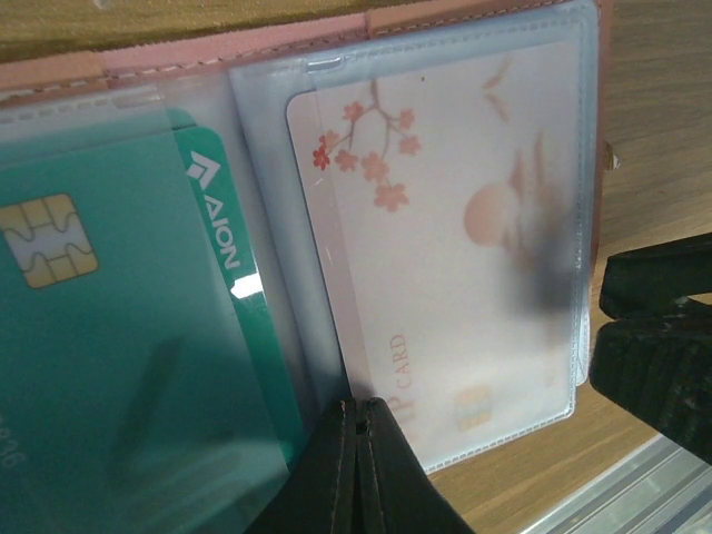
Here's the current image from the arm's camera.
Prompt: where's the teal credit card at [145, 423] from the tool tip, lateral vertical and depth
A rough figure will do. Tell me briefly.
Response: Estimate: 34 millimeters left, 20 millimeters up and 19 millimeters back.

